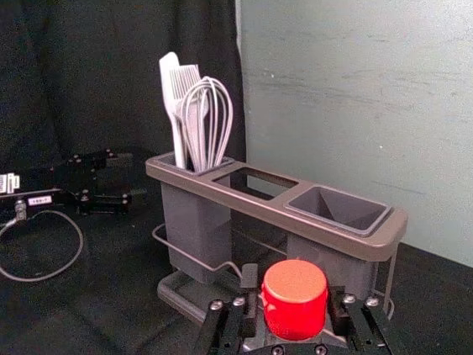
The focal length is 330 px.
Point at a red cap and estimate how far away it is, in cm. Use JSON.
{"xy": [294, 288], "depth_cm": 13.3}
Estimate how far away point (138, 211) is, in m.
0.552
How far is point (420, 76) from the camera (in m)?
0.682
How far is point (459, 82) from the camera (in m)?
0.641
